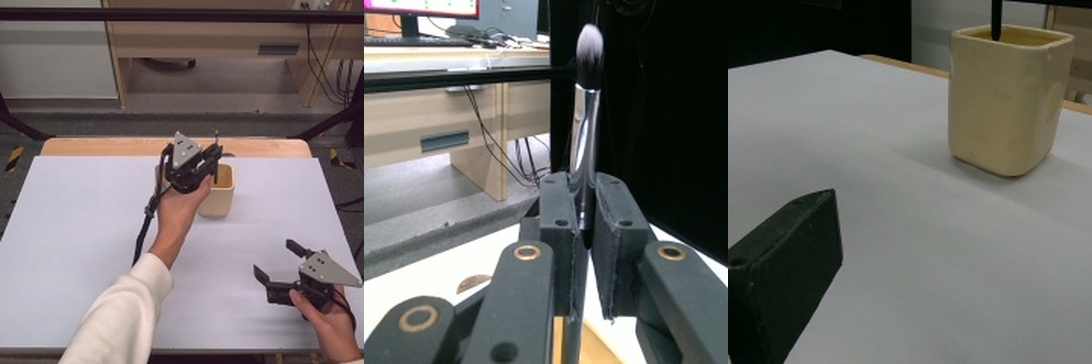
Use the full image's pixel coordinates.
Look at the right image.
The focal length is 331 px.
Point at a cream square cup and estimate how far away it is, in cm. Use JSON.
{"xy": [1009, 96], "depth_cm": 23.8}
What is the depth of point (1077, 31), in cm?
135.8
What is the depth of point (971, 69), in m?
0.247
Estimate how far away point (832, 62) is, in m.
0.593
